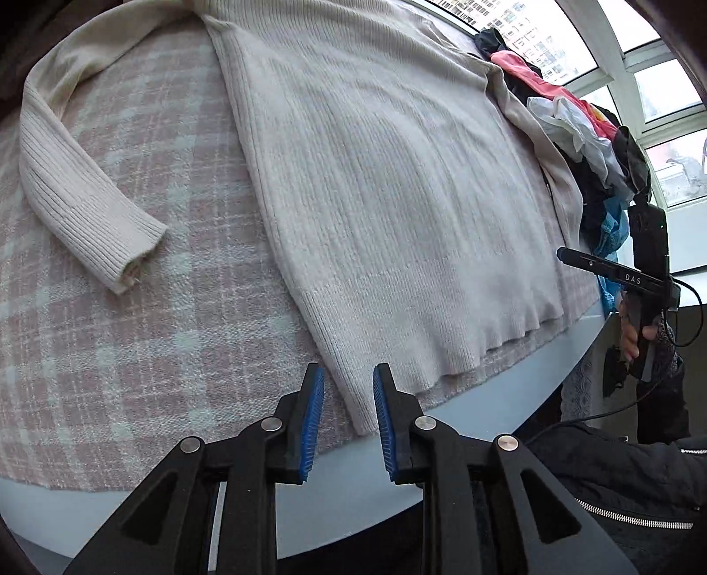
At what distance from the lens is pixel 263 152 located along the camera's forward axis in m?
0.13

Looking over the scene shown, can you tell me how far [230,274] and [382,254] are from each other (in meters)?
0.08

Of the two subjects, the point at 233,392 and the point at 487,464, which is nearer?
the point at 487,464

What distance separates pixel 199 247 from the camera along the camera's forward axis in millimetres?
111

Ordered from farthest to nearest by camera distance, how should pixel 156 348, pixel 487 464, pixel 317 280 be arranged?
pixel 317 280 → pixel 156 348 → pixel 487 464

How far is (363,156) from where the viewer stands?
157 mm

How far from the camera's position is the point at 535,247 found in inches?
9.53

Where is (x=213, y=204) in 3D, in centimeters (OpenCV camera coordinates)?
(-6.8, -4.7, 11.6)

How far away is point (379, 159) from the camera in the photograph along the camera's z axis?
16.2cm

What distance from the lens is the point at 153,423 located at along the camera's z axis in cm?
9.0

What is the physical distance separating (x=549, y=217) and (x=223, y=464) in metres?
0.41

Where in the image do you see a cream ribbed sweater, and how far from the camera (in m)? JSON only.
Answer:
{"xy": [376, 176], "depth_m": 0.159}

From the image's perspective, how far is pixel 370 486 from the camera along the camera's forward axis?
12.9 cm

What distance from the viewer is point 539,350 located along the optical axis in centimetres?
22.0

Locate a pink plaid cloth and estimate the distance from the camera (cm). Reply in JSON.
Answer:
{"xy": [132, 332], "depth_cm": 9.2}

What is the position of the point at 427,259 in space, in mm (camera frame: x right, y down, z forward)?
(50, -25, 167)

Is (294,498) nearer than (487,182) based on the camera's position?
Yes

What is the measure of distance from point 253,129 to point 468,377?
211mm

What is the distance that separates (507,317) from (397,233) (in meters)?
0.12
